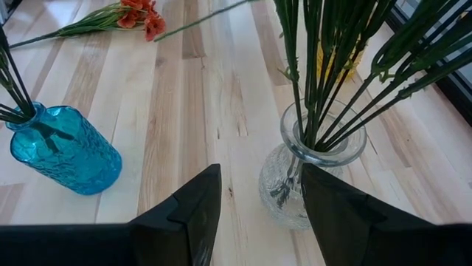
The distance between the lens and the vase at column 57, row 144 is 20.6 cm.
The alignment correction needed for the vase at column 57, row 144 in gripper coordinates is 16.9 cm left and 2.4 cm down.
